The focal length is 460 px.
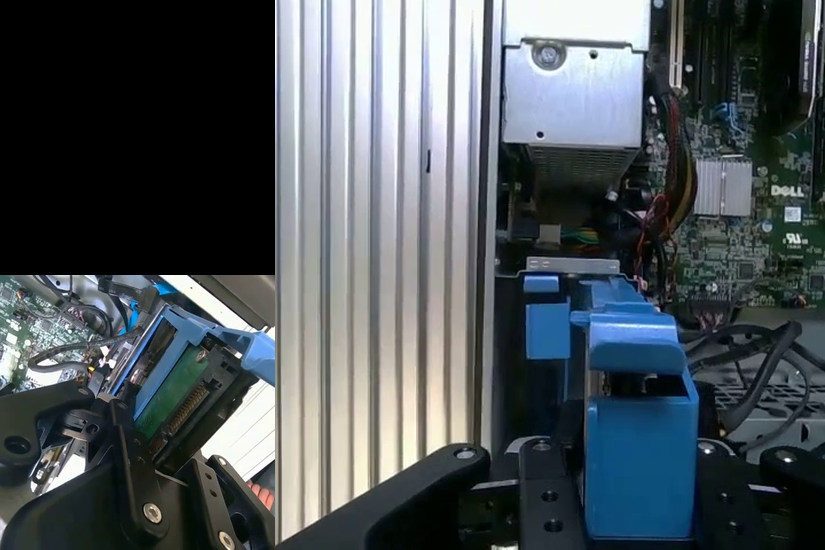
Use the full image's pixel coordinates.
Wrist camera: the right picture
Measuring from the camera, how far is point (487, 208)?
199 mm

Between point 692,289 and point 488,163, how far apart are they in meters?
0.211

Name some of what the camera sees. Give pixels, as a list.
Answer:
- black cables (771, 366)

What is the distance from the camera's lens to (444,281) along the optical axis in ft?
1.219

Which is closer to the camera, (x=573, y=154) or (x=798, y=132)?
(x=573, y=154)

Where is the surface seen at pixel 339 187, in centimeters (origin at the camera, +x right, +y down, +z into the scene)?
(-16.7, -6.9, 36.8)

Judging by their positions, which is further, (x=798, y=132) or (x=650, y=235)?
(x=798, y=132)

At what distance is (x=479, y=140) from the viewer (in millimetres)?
375

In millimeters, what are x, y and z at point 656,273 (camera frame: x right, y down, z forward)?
(82, -1, 344)

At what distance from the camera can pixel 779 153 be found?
34.4cm

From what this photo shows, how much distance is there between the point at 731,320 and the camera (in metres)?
0.354

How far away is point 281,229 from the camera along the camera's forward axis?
0.367 metres

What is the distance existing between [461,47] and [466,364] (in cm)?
25.6

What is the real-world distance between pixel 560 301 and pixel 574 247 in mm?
79

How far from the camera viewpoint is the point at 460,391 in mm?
370

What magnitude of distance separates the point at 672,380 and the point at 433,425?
310 millimetres

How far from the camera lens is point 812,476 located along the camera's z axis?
9.6cm

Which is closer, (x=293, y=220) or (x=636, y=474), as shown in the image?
(x=636, y=474)
